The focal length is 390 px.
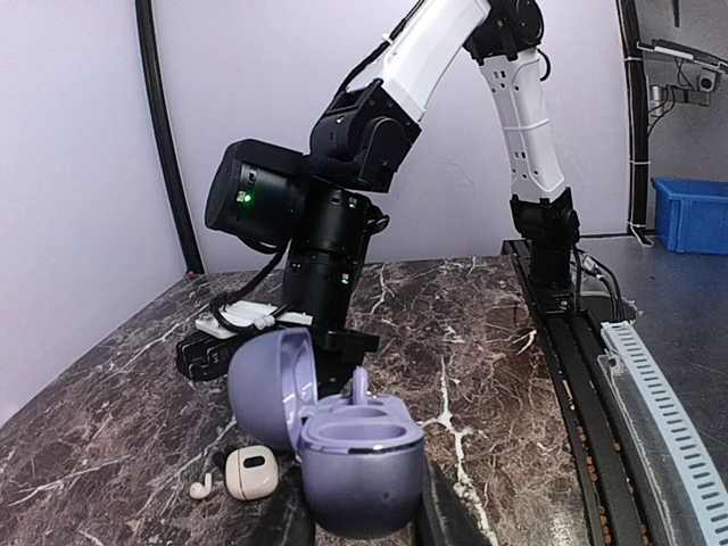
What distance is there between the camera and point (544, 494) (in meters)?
0.239

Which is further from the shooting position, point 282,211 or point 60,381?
point 60,381

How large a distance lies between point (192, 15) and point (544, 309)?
909 mm

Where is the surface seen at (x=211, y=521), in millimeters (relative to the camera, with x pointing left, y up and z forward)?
(117, -202, 261)

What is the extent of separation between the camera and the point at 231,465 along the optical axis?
292mm

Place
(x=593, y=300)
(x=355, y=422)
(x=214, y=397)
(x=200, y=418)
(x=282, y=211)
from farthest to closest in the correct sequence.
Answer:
(x=593, y=300), (x=214, y=397), (x=200, y=418), (x=282, y=211), (x=355, y=422)

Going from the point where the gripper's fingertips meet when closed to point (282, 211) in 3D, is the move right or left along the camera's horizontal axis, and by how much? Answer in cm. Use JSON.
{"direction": "left", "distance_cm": 5.3}

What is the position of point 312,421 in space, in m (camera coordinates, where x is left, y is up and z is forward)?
(0.010, -0.034, 0.086)

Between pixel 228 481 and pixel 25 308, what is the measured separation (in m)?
0.487

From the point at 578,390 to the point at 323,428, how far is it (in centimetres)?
35.1

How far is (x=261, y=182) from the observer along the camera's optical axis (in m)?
0.256

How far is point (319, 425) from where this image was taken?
0.082m

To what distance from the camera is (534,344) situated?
421mm

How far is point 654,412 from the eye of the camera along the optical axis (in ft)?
0.890

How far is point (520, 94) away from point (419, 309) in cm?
31.7

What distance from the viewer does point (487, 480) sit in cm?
26.7

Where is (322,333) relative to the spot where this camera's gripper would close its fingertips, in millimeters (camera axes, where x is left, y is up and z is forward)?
(24, 14, 170)

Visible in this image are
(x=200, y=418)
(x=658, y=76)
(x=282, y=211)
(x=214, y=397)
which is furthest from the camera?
(x=658, y=76)

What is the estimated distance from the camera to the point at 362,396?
102 mm

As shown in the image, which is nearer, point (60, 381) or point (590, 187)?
point (60, 381)

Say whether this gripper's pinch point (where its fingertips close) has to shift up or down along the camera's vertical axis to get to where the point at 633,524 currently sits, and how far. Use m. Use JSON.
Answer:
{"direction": "down", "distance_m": 0.125}

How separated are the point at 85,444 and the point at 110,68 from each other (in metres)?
0.733

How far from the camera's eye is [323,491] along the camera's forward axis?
0.070 m

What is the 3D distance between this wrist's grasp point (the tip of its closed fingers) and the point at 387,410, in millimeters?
21

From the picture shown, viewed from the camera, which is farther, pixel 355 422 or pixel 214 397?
pixel 214 397

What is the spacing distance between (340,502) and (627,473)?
11.87 inches

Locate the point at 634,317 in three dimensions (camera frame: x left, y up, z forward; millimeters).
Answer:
(-362, -56, 414)
